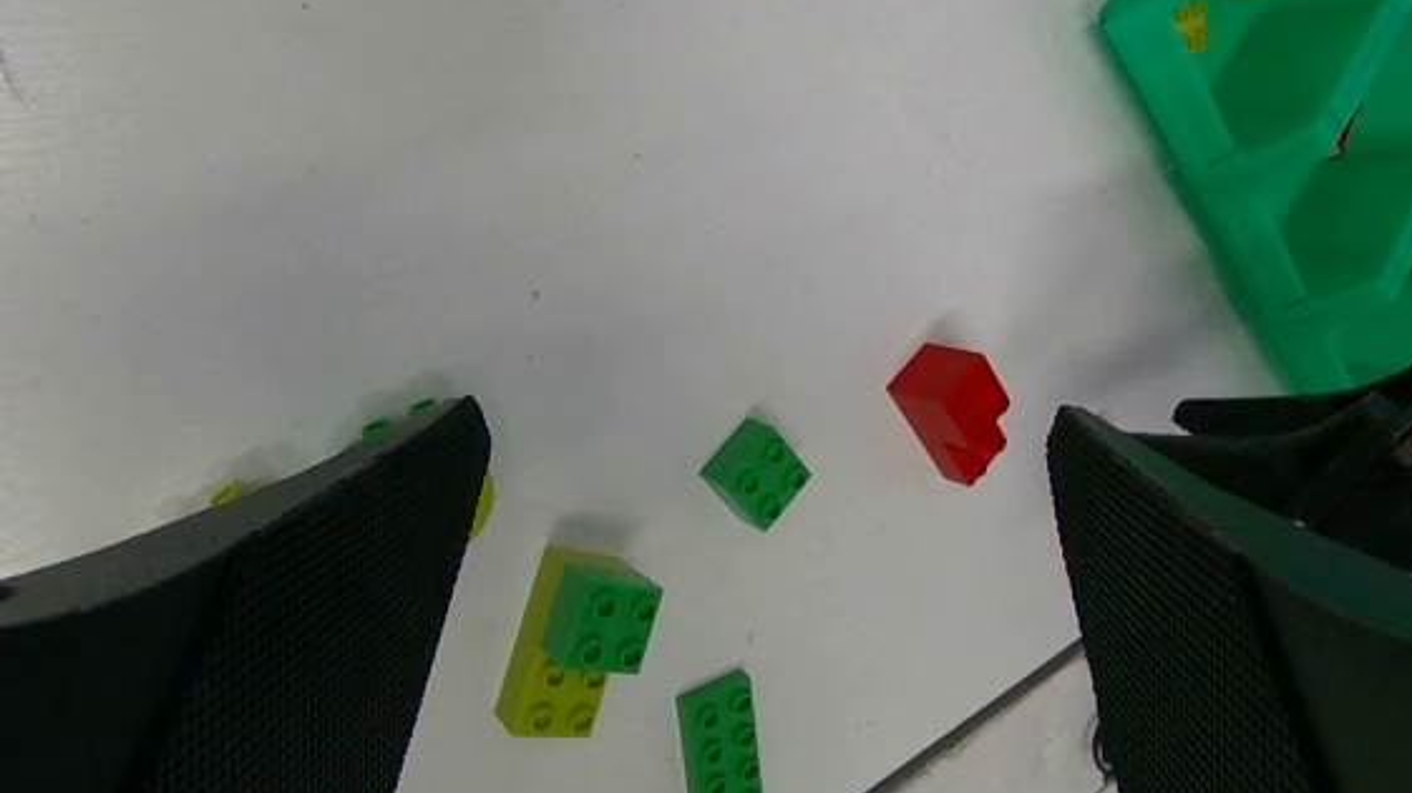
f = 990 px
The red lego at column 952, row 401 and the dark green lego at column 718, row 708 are 163 mm apart.
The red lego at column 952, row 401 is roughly 46 mm across.
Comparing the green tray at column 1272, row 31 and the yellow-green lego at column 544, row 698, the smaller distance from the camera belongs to the yellow-green lego.
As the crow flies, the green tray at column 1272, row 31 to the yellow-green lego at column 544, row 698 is 531 mm.
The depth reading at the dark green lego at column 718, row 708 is 410 mm.
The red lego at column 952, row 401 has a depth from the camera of 431 mm.
